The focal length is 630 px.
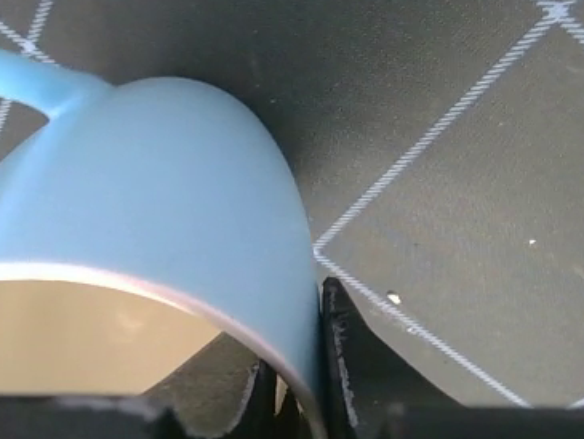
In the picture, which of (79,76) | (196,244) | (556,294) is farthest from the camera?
(556,294)

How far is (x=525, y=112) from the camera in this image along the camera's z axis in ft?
0.542

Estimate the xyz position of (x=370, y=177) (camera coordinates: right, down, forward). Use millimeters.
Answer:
(24, -13, 189)

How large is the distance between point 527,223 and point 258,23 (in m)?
0.097

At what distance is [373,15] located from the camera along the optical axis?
0.161 metres

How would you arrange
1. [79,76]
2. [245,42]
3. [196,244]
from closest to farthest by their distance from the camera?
[196,244] → [79,76] → [245,42]

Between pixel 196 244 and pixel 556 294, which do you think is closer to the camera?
pixel 196 244

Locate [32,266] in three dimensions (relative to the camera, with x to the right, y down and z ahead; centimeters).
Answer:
(-3.6, 0.7, 8.8)

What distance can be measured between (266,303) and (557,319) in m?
0.134

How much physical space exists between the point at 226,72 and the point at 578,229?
112 millimetres

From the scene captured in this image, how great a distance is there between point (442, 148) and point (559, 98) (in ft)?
0.110

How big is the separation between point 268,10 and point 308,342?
9.7cm

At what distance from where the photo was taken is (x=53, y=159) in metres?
0.113

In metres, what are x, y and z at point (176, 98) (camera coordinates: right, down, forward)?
(-0.028, -0.029, 0.152)

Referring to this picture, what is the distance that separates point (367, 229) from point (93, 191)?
0.112 meters

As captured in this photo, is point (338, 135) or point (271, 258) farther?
point (338, 135)

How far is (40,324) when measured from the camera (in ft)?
0.476

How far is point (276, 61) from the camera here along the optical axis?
0.577ft

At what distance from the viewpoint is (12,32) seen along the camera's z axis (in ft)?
0.633

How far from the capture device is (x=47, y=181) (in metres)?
0.106

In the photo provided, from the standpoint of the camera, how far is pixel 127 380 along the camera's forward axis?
152 mm

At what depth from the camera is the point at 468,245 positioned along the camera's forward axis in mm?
194
